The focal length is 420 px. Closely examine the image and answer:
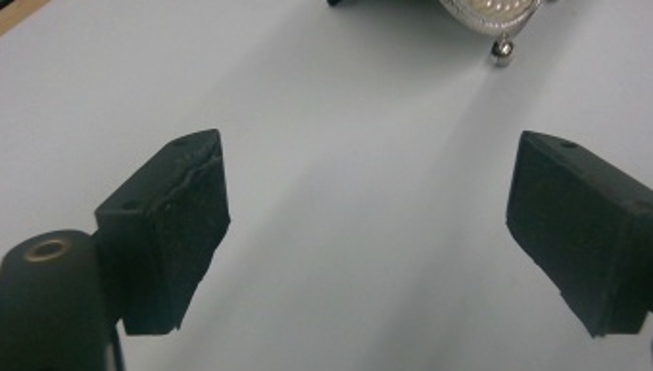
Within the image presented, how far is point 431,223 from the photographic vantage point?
0.163 meters

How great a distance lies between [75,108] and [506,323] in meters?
0.259

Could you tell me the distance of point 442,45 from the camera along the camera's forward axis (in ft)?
0.708

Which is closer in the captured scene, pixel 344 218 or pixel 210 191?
pixel 210 191

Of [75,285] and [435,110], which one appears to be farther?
[435,110]

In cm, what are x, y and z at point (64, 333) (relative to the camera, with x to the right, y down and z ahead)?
(-3.5, 2.0, 5.8)

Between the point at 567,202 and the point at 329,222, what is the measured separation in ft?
0.335

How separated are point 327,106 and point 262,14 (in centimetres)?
9.9

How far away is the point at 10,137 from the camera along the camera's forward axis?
9.98 inches

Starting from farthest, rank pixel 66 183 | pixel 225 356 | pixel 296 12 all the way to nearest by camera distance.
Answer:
pixel 296 12 → pixel 66 183 → pixel 225 356

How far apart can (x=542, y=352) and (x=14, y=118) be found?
1.014ft

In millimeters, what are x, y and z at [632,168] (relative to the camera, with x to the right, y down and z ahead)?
(119, -7, 156)

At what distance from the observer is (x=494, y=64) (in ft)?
0.657

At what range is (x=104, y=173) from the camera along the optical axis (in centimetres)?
21.9

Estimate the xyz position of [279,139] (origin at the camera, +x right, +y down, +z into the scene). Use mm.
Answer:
(-23, -23, 205)

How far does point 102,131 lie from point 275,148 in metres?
0.108

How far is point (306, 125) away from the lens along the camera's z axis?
0.675 ft

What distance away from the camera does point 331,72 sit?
22.3cm

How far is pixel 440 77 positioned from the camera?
203 mm

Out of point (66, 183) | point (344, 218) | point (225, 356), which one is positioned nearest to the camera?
point (225, 356)

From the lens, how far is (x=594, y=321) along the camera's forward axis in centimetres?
7.9

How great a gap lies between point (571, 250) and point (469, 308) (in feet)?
0.212

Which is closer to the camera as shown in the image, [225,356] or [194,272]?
[194,272]
